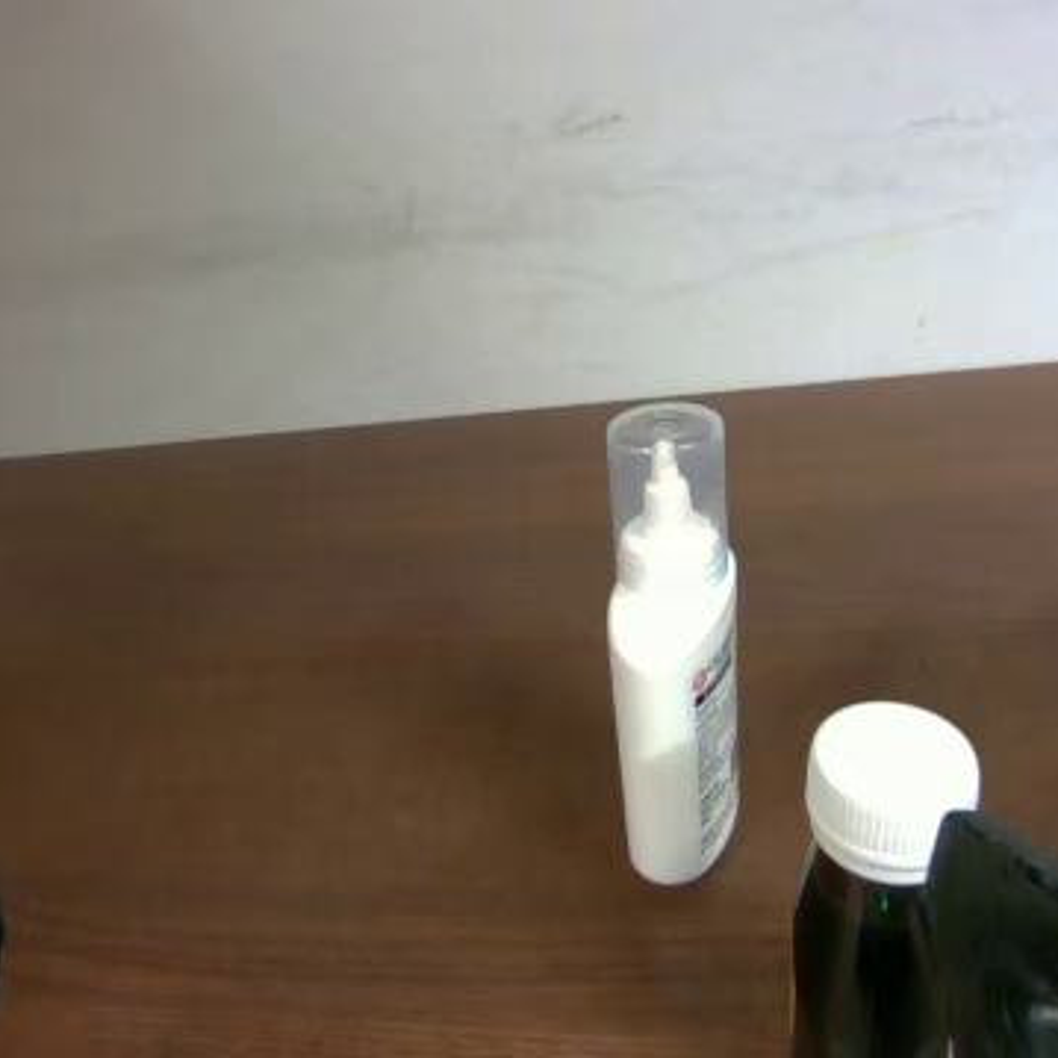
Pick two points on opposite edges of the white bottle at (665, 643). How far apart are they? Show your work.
Actual span ≈ 3.4 cm
Edges: (611, 644), (735, 643)
Span in the image = √((735 − 611)² + (644 − 643)²) = 124 px
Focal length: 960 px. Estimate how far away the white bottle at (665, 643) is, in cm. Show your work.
Depth = focal length × actual span ÷ span in the image = 960 × 3.4 ÷ 124 = 26.3 cm
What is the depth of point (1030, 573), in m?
0.40
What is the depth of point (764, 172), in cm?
55.2
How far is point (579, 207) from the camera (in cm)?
57.8
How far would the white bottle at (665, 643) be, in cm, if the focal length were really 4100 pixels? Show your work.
Depth = focal length × actual span ÷ span in the image = 4100 × 3.4 ÷ 124 = 112.4 cm
